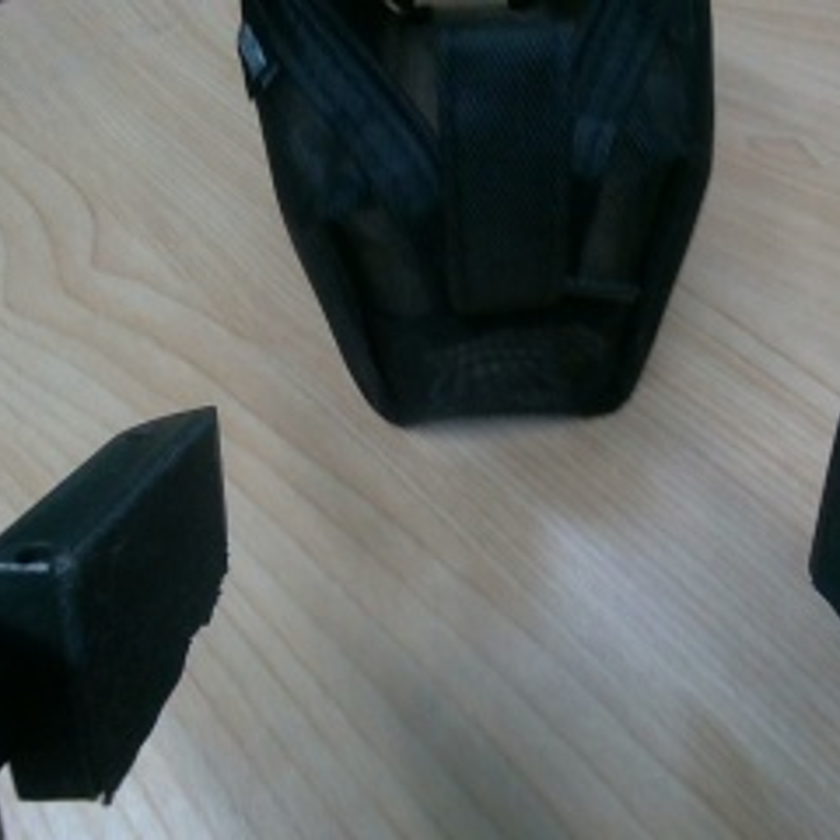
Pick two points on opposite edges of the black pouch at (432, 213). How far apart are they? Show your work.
Physical span ≈ 7.3 cm
Endpoints: (281, 213), (698, 213)
Span in pixels = 698 - 281 = 417 px
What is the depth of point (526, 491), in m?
0.155
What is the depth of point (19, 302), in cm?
20.5
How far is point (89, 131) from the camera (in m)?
0.256
